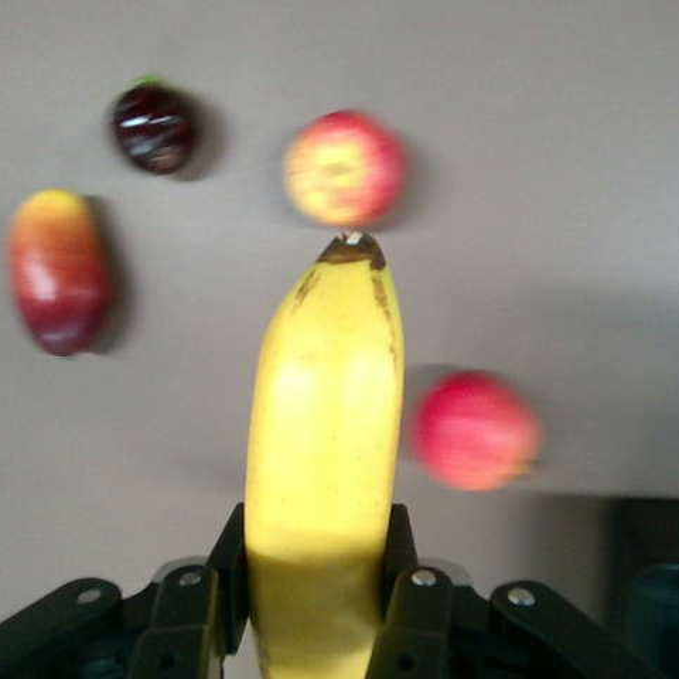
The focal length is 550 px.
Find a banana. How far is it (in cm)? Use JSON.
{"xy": [320, 425], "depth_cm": 12.1}
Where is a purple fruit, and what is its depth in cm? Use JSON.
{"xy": [153, 126], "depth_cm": 35.6}
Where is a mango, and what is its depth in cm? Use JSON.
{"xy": [60, 268], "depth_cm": 38.1}
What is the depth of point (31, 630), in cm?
9.8
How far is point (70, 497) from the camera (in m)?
0.471
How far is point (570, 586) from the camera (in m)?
0.422
